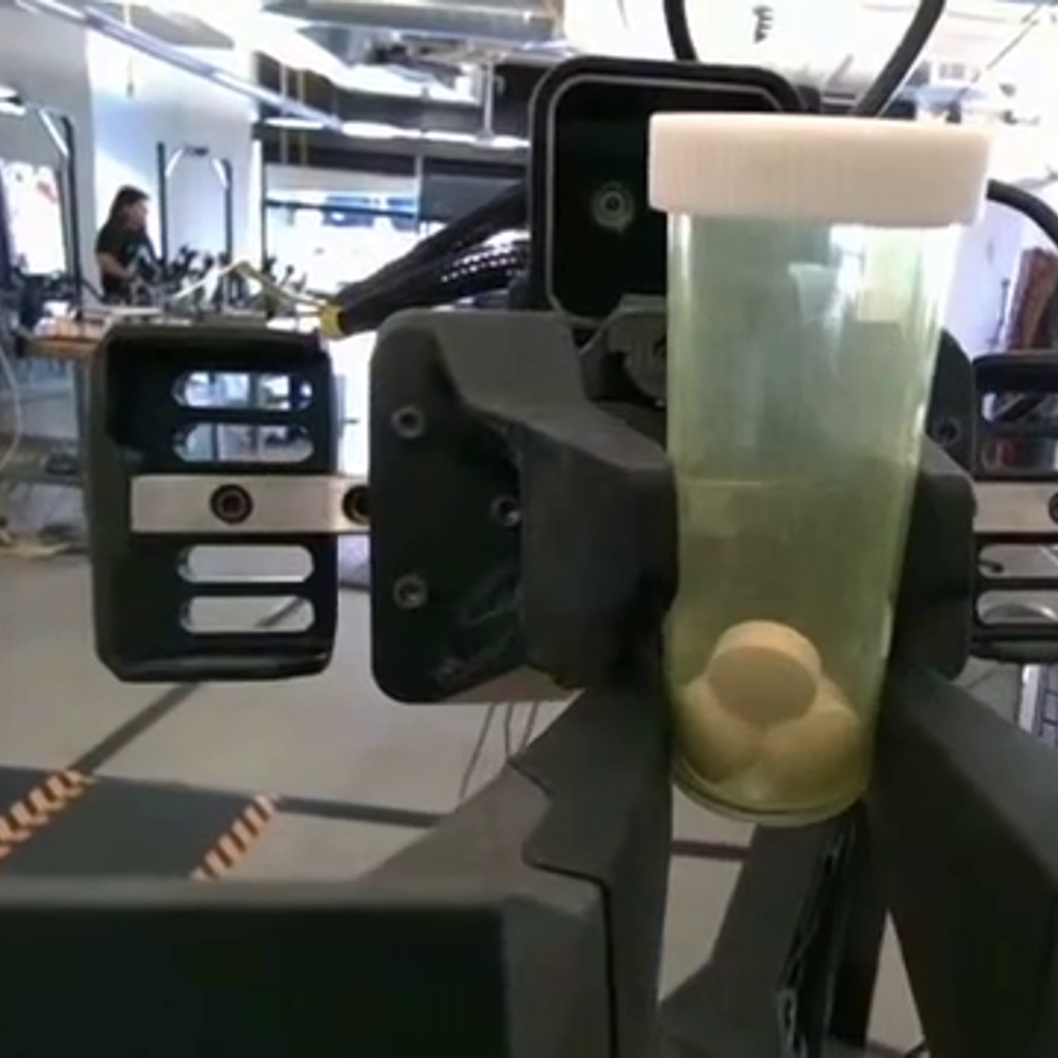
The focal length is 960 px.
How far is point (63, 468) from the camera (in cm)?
416.1
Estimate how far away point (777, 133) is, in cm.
7.2
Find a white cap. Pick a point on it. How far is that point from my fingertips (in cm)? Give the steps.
Where the fingertips would meet: at (762, 704), depth: about 11.0 cm
White cap: at (780, 166), depth: about 7.3 cm
Ahead = object depth - fingertip depth = 7.3 - 11.0 = -3.7 cm
Right of the fingertips: about -0.2 cm
Down from the fingertips: about -4.8 cm
Distance = sqrt(ahead^2 + right^2 + down^2) = sqrt((-3.7)^2 + (-0.2)^2 + (-4.8)^2) = 6.1 cm
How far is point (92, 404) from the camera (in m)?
0.144
